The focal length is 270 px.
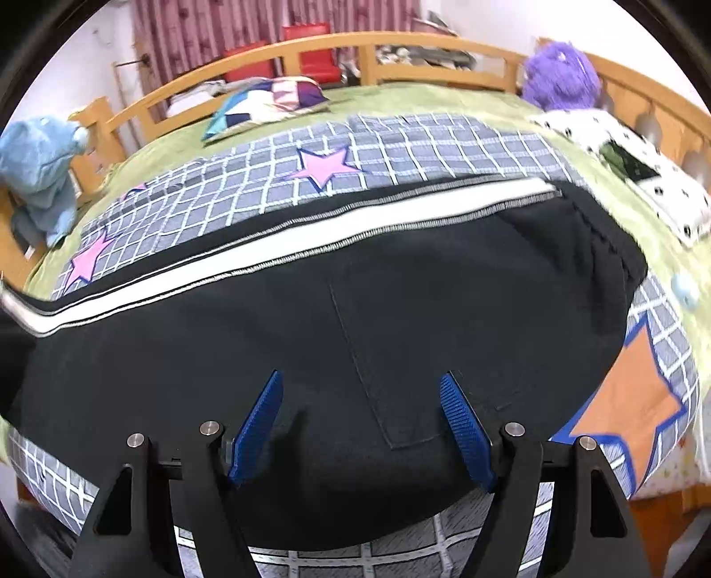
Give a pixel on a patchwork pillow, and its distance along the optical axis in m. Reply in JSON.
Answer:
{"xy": [271, 102], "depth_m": 0.577}

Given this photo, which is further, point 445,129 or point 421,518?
point 445,129

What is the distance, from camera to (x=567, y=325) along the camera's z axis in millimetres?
161

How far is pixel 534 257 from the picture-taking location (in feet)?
0.647

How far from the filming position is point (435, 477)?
4.68 inches

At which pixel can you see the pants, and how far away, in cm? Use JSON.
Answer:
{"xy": [356, 320], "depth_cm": 19.1}

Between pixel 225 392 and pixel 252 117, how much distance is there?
719mm

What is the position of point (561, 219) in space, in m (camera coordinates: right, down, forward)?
(0.185, -0.077, 0.195)

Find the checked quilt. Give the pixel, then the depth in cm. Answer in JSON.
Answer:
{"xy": [422, 142], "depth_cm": 38.0}

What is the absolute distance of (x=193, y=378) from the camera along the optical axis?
169mm

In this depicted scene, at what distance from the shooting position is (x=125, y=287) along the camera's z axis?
0.228 metres

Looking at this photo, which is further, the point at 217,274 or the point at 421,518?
the point at 217,274

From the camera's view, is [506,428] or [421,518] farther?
[421,518]

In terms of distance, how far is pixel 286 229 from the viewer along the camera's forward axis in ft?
0.801

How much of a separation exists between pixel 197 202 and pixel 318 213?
0.789 feet

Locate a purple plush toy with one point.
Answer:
(560, 76)

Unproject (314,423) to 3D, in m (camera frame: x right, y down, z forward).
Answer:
(-0.027, 0.070, 0.146)

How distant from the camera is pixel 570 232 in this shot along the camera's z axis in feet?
0.622

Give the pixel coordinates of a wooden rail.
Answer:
[400,45]

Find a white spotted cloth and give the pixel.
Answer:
[675, 202]

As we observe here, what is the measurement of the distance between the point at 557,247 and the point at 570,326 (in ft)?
0.249

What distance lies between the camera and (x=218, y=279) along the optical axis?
22.0 cm

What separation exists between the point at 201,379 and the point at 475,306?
205 mm
